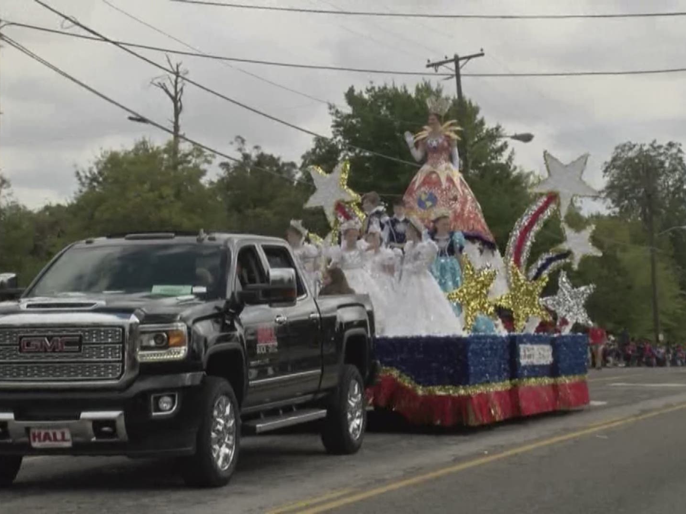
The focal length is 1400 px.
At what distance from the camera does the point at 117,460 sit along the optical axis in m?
13.4

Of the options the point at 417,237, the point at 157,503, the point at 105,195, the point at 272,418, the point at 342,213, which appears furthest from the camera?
the point at 105,195

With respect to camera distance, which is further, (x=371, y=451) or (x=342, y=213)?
(x=342, y=213)

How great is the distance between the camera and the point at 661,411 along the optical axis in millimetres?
20361

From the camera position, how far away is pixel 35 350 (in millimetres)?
10204

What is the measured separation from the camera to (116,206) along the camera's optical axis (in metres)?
52.0

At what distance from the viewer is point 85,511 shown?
377 inches

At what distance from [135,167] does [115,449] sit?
142 feet

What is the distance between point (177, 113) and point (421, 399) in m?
50.5

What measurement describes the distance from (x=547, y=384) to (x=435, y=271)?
92.1 inches

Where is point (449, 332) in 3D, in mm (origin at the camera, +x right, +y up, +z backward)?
(1347, -956, -17828)

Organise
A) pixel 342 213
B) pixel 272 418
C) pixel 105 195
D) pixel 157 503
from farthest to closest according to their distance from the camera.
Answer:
1. pixel 105 195
2. pixel 342 213
3. pixel 272 418
4. pixel 157 503

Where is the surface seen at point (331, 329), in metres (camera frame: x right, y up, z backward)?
(-0.11, -0.69, -13.32)

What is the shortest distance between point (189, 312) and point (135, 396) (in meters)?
0.78

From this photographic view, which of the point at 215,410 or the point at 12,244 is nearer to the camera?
the point at 215,410

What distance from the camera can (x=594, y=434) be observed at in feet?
53.8

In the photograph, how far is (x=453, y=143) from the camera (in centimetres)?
2239

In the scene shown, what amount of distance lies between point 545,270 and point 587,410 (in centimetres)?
295

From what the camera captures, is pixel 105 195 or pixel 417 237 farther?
pixel 105 195

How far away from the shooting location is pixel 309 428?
16745 mm

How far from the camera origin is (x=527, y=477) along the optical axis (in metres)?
12.1

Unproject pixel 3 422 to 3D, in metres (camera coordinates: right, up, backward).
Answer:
(-2.47, -1.21, -10.17)

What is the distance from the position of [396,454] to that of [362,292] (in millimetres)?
4256
